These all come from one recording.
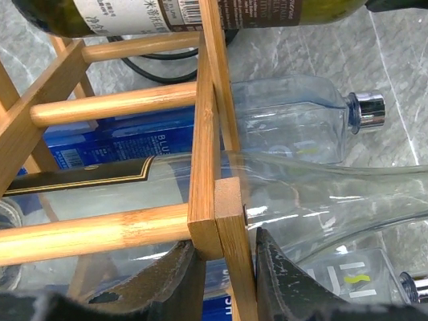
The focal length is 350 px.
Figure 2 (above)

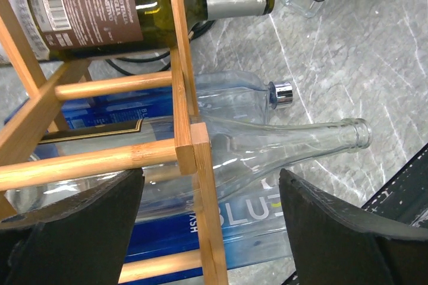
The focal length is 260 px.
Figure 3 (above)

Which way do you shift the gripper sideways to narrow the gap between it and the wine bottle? left
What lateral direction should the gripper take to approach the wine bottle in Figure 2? left
